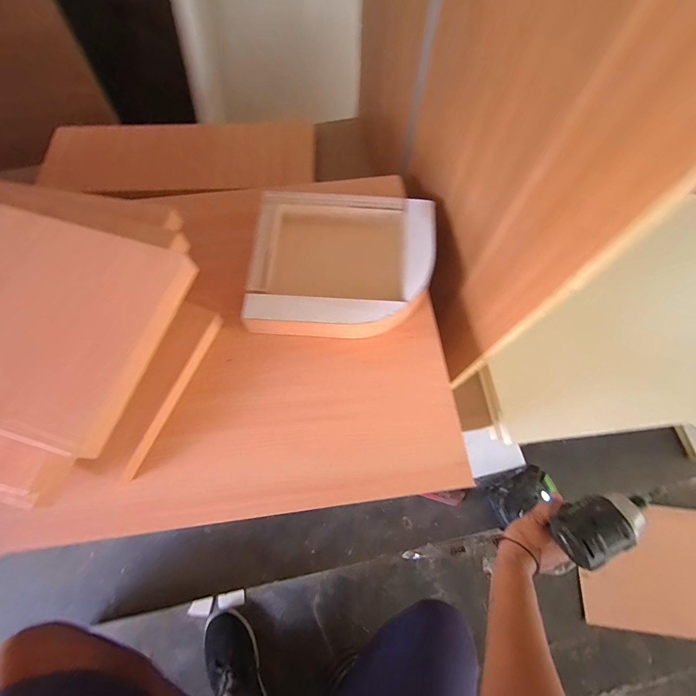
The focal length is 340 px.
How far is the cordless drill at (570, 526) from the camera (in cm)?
52.3
